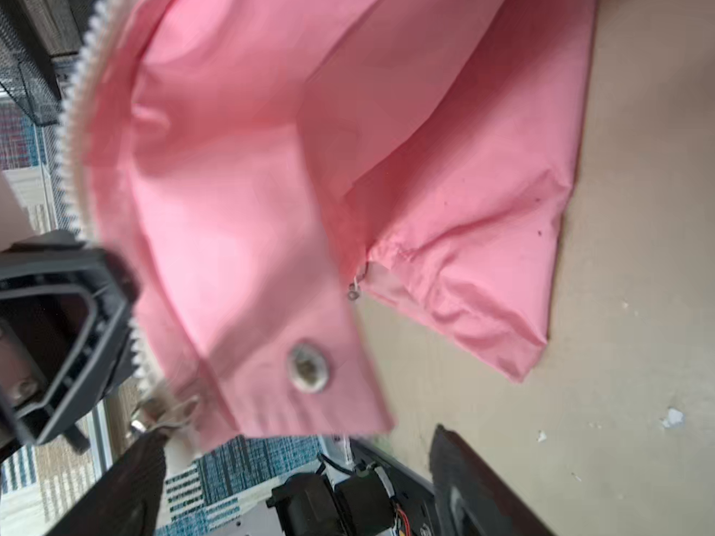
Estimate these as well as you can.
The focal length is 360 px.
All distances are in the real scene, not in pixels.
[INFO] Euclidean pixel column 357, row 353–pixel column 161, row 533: 77.5 cm
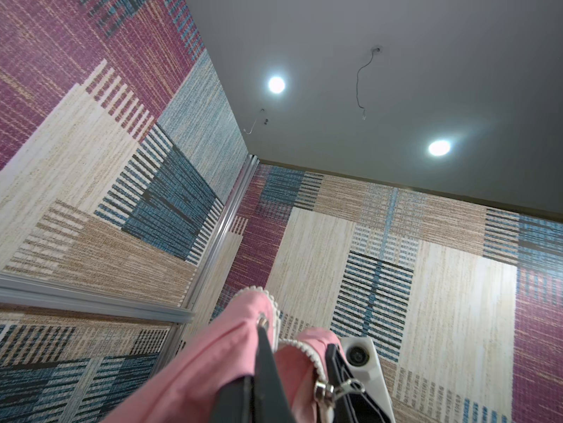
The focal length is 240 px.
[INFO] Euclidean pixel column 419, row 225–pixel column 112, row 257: 77.3 cm
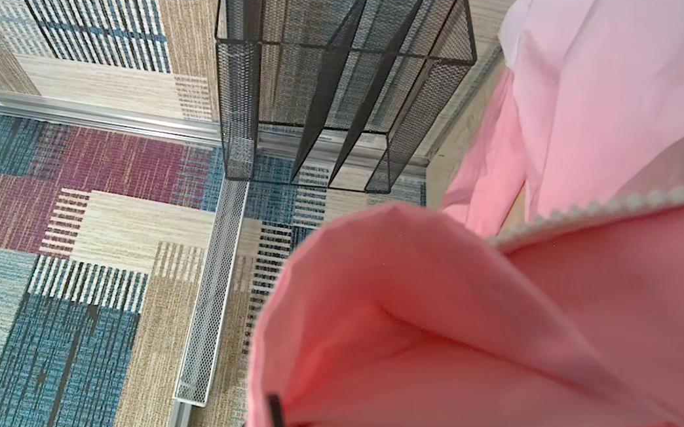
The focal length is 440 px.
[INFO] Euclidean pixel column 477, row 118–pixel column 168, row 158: 58.2 cm
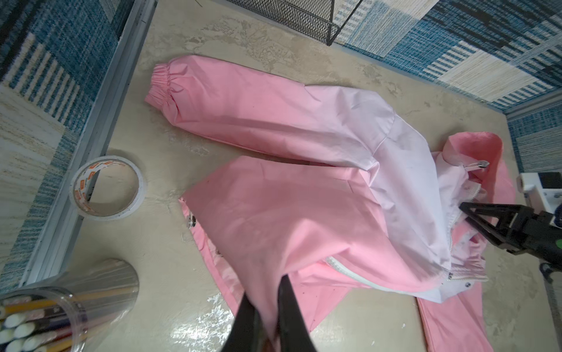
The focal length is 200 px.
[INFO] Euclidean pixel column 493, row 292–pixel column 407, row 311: 27.8 cm
